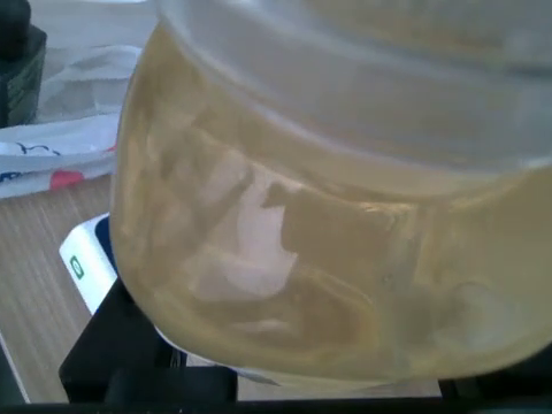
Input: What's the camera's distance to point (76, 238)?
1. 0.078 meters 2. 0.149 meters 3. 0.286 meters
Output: 3.
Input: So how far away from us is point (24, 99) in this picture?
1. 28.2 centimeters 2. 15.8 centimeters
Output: 1.
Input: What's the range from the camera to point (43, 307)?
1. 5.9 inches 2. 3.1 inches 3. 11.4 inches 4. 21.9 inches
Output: 3.
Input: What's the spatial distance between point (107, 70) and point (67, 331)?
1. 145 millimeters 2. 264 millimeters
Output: 2.
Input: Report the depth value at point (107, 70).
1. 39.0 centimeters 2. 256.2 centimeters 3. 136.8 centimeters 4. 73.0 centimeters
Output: 1.
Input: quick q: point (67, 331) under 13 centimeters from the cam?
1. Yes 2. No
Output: 2.
